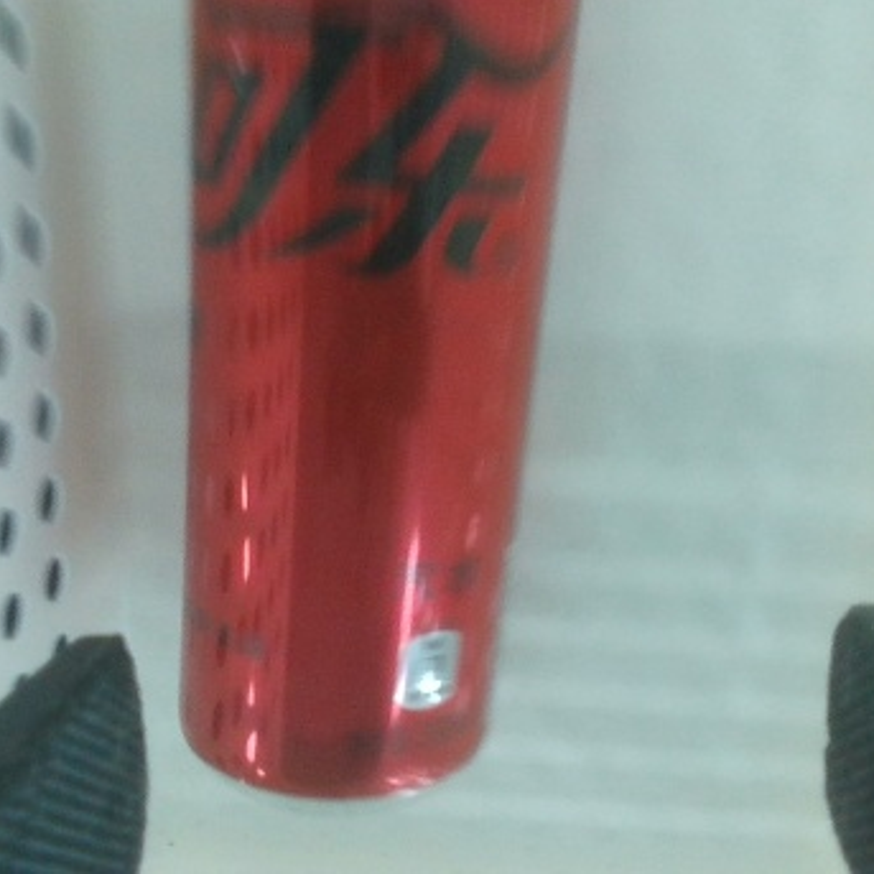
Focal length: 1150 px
Input: How far are you from the red cola can seen at (370,340)? Measure from the fingertips. I need it in centimetres.
Output: 6.1
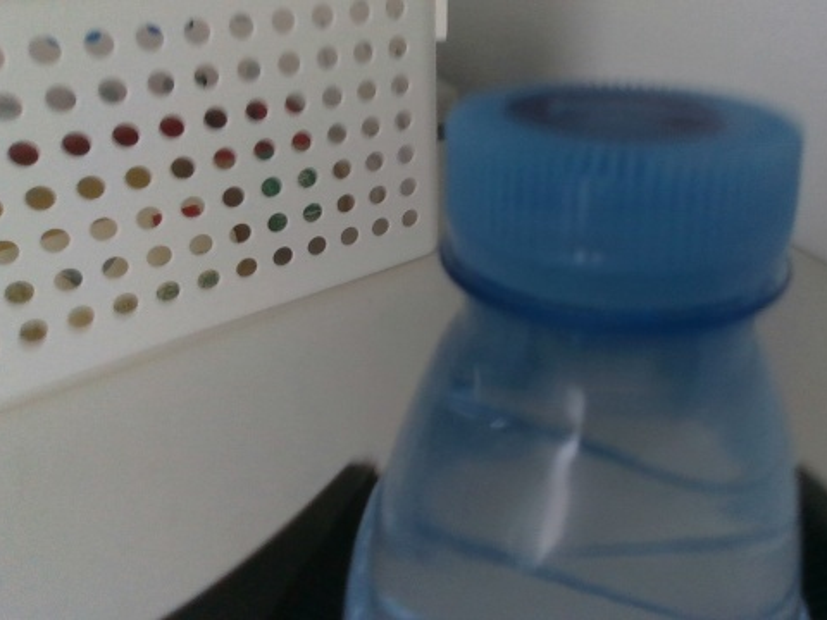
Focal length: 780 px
Input: How far are you from the bottle seen at (596,396)? Measure from the fingertips. I need it in centimetres.
Output: 22.0
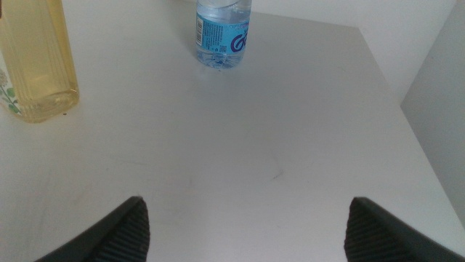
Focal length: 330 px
Input: How far are you from the tea bottle seen at (32,65)? Measure from the fingertips. I need it in centimetres.
Output: 25.8
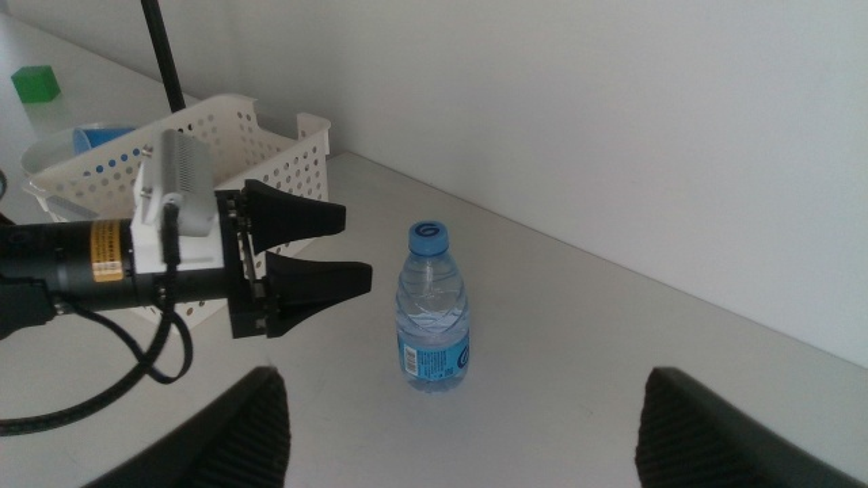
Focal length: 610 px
Input: How far are you from the bottle? Measure from the fingertips. I need it in centimetres.
Output: 38.1
